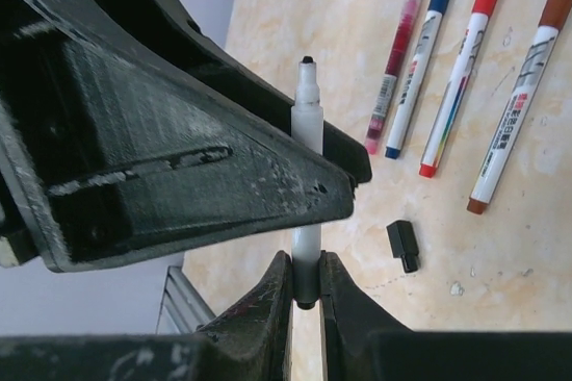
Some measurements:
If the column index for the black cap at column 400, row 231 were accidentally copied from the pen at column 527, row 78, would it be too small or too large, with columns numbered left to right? too large
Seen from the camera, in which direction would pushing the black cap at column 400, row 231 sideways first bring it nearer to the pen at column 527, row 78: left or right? right
